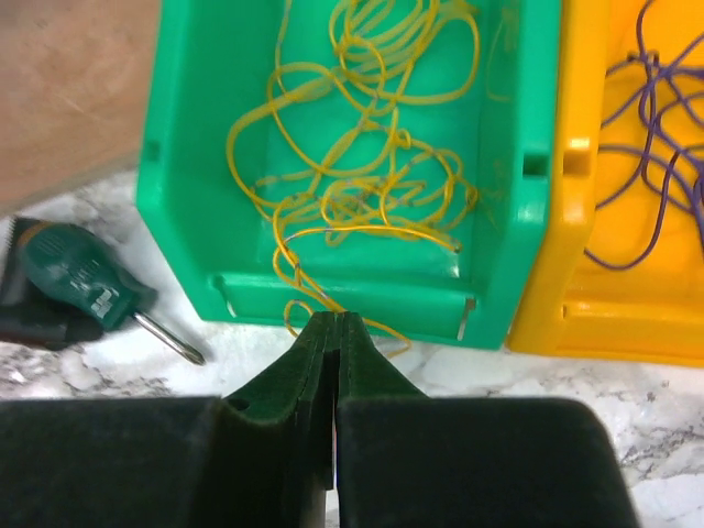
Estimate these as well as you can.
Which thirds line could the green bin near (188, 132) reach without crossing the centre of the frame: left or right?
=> Left.
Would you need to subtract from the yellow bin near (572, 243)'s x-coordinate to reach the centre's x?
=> Yes.
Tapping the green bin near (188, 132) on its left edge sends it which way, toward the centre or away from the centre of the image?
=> Toward the centre.
